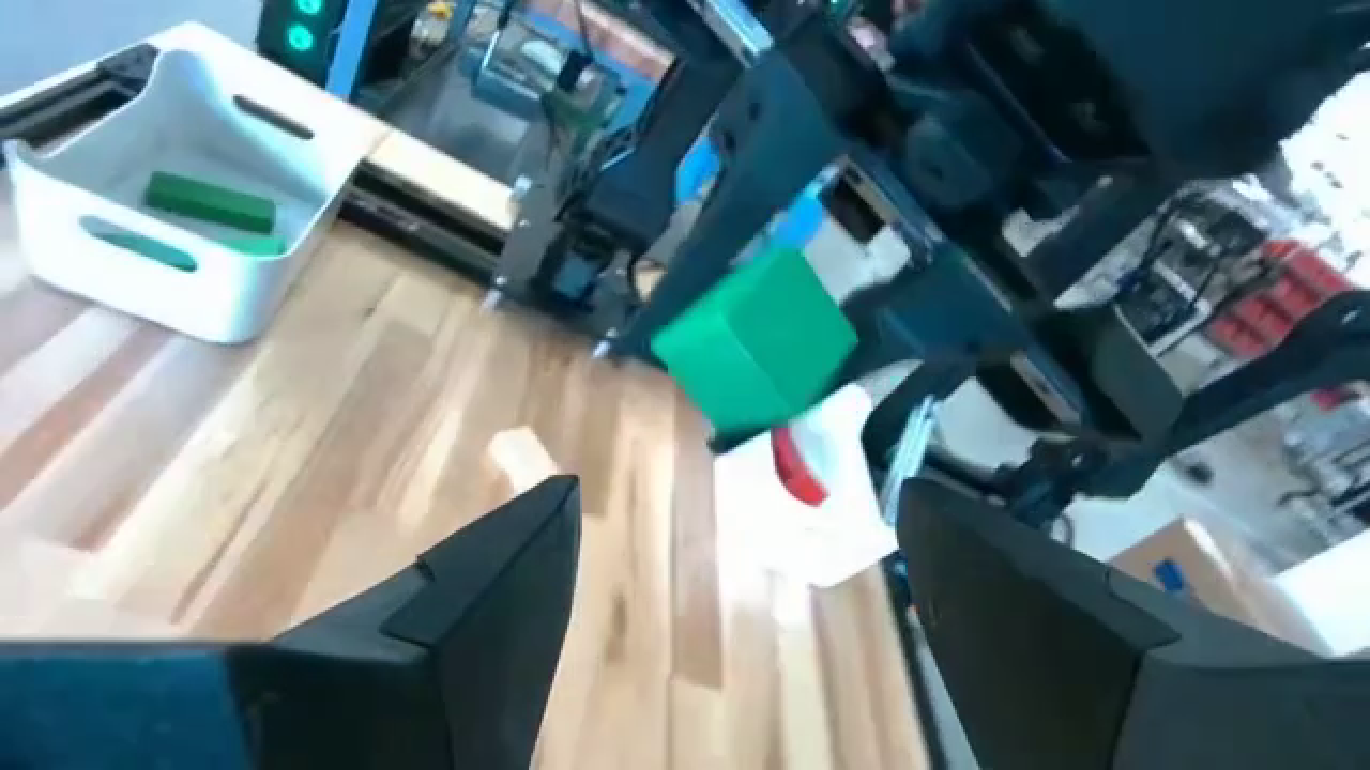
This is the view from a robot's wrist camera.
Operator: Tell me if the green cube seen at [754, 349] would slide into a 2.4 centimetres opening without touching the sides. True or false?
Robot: false
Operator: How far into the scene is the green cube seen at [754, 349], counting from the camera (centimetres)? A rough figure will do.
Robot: 15 centimetres
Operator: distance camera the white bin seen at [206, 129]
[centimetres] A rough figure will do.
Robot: 53 centimetres
